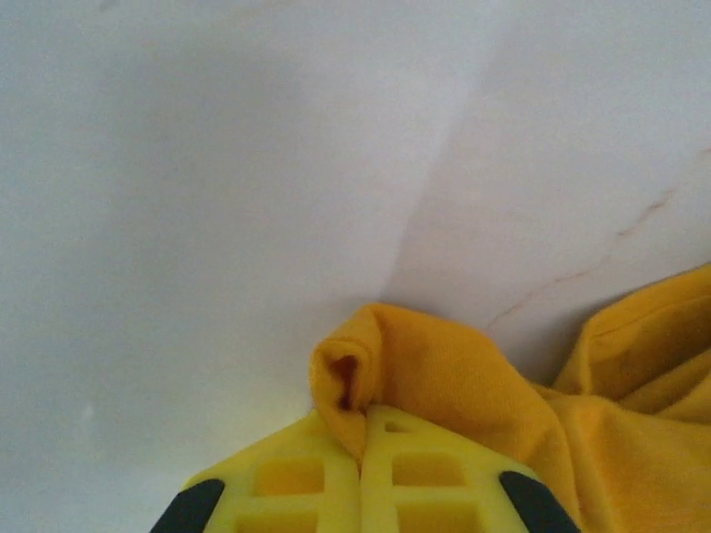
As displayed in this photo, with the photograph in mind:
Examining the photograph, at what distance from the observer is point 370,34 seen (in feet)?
0.248

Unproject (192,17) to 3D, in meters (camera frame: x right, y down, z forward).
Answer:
(-0.025, -0.039, 0.067)

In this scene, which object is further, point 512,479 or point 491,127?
point 491,127

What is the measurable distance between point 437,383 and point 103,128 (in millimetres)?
77

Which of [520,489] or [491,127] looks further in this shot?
[491,127]

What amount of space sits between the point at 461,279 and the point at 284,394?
4.6cm

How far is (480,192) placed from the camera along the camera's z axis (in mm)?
92

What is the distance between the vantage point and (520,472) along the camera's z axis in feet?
0.208

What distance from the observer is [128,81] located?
0.068 m

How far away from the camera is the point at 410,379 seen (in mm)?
92

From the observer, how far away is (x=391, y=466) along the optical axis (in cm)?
6.8

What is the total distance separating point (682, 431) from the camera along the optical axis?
0.340ft

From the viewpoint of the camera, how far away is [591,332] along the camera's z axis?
114 millimetres

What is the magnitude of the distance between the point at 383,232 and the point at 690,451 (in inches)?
3.43

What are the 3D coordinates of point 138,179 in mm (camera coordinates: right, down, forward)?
(-36, -14, 73)

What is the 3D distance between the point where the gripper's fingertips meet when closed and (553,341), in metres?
0.056

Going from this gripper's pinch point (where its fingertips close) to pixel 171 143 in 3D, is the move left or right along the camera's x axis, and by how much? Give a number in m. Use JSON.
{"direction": "left", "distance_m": 0.032}

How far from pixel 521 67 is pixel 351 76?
0.034m

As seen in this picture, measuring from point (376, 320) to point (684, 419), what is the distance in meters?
0.086

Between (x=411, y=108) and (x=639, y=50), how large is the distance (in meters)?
0.052

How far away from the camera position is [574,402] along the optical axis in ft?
0.341

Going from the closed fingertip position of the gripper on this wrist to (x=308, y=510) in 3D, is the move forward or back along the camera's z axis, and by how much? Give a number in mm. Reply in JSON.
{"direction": "back", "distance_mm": 35}

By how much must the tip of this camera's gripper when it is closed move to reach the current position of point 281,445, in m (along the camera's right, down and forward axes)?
(-0.014, -0.005, -0.020)

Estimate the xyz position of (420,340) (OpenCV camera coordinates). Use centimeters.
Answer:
(1.4, 1.6, 9.3)
